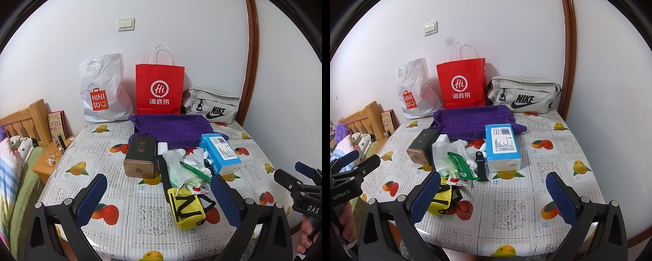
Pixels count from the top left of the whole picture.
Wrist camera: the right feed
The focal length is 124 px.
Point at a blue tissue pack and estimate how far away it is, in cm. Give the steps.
Location: (503, 145)
Edges: (486, 148), (517, 146)
Size in the image = sqrt((517 - 486)^2 + (148 - 146)^2) = 31 px
Actual size ≈ 8.8 cm
Depth = focal length * actual size / size in the image = 124 * 8.8 / 31 = 35.2 cm
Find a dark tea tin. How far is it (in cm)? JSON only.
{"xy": [422, 145], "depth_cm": 34.5}
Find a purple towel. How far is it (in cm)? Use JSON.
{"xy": [474, 120], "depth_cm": 55.9}
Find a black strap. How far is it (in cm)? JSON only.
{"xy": [480, 167], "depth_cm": 33.8}
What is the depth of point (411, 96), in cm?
50.2
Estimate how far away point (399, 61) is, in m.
0.532
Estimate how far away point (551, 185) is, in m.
0.094
